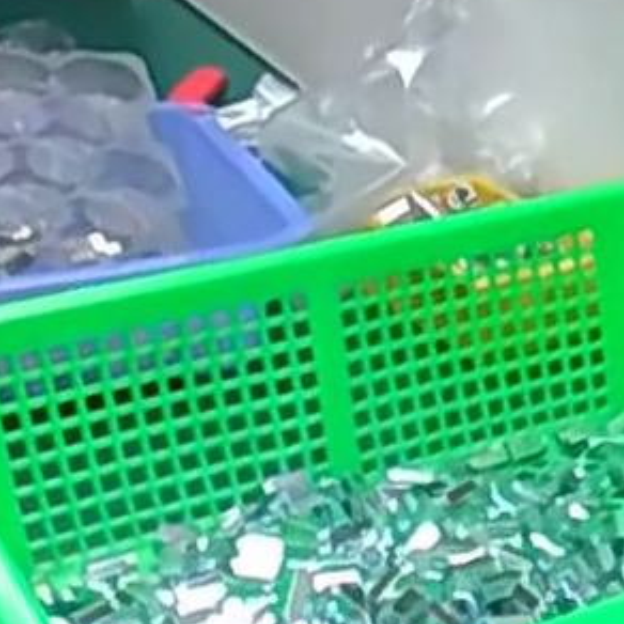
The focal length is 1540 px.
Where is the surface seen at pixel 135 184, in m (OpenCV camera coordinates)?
(-0.099, -0.071, 0.898)

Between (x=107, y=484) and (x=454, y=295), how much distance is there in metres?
0.182

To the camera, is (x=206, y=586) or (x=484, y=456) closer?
(x=206, y=586)

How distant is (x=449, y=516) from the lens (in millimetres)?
664

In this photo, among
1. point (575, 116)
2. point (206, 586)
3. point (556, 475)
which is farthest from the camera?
point (575, 116)

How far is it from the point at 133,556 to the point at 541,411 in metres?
0.216

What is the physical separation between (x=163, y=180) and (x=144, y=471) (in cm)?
26.6

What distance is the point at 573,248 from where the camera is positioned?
750 mm

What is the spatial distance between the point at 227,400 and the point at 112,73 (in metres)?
0.363

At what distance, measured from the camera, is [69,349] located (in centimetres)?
64.0

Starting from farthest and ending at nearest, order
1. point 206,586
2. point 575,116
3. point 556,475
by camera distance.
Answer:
point 575,116
point 556,475
point 206,586

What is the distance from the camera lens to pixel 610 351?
758mm

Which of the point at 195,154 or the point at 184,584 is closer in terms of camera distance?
the point at 184,584

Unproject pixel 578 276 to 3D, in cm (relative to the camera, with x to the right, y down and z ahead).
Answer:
(13.1, -1.8, 75.3)

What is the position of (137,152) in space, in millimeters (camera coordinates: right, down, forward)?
(-99, -90, 910)

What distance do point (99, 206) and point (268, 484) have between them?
0.262 meters

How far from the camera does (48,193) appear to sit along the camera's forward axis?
0.894 m

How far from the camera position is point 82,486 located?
0.657 metres

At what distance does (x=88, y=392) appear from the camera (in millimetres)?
648

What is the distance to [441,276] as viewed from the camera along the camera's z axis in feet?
2.345

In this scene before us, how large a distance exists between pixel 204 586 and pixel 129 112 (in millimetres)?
413

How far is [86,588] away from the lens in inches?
25.04
